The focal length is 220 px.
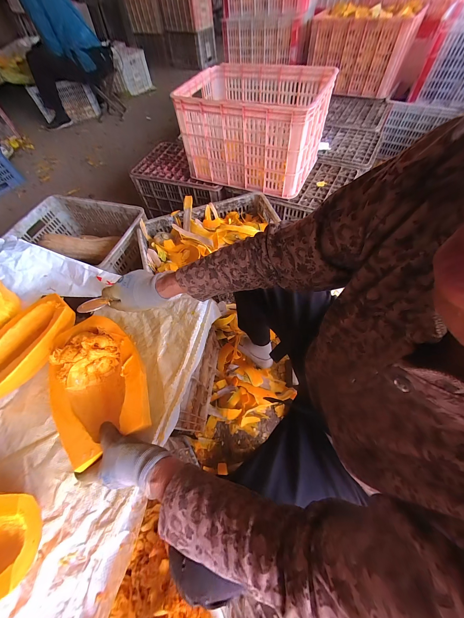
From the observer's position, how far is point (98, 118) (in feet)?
6.736

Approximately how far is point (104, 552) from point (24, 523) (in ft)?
0.433

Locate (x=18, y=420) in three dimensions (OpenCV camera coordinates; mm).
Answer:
(-445, 233, 461)

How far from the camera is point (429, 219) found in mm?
166

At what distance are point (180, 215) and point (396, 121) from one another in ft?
4.575

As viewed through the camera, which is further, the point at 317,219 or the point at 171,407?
the point at 171,407

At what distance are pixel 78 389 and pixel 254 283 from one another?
0.390m

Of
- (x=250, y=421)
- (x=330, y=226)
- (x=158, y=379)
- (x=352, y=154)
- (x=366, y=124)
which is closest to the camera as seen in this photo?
(x=330, y=226)

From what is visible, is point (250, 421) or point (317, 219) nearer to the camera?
point (317, 219)

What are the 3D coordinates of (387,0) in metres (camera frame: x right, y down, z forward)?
(0.887, -1.761, 1.260)

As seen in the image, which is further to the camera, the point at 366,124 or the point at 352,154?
the point at 366,124

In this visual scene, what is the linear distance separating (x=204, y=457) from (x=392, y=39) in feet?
7.250

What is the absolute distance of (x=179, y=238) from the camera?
0.899m

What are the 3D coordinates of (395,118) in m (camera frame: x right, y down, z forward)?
(0.936, -1.090, 1.260)

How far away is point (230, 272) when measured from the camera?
38.7 centimetres

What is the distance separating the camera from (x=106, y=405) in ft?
1.394

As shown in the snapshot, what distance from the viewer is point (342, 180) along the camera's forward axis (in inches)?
37.15

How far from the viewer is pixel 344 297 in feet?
0.913

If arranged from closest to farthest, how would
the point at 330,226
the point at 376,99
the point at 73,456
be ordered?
the point at 330,226 → the point at 73,456 → the point at 376,99

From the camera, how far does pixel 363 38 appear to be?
1.224m

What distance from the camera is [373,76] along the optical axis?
1.268m

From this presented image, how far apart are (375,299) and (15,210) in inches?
88.55

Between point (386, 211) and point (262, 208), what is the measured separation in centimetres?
83.1
